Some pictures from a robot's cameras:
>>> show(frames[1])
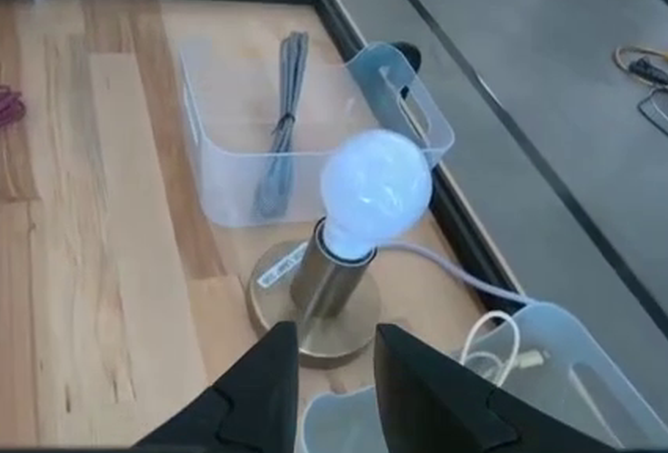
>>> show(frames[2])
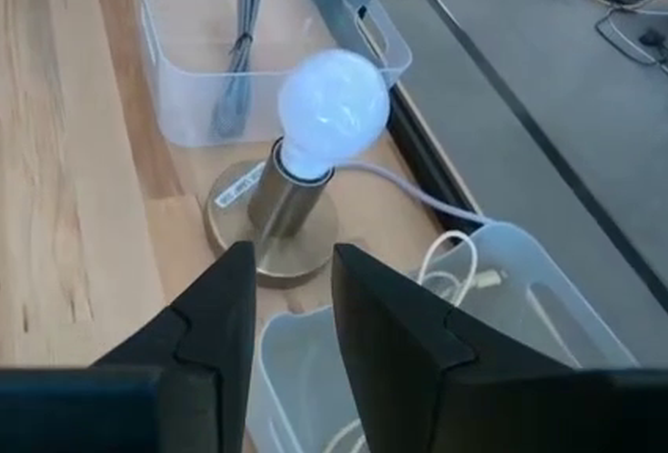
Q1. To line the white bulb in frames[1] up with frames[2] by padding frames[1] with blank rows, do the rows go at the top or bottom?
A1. bottom

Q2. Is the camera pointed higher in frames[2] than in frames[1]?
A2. no

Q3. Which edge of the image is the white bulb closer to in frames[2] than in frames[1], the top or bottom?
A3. top

